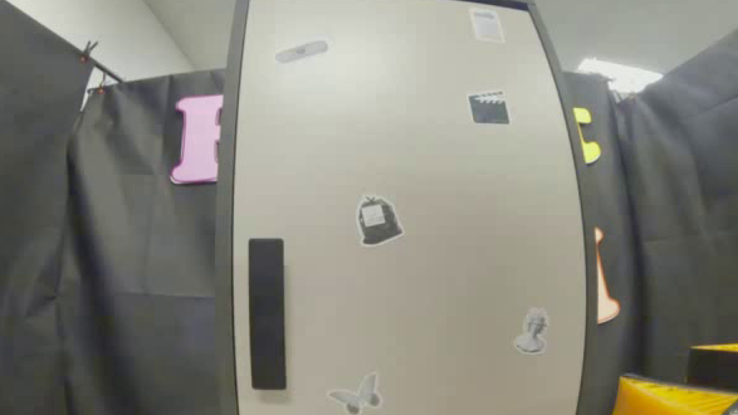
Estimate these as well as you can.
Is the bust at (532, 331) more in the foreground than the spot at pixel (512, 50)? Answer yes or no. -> yes
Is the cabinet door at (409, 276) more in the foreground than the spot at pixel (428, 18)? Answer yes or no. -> yes
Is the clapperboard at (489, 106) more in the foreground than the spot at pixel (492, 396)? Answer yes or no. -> no
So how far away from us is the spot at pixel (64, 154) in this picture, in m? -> 0.991 meters
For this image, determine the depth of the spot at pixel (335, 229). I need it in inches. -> 14.8 inches
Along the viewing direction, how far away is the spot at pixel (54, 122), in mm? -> 958 millimeters
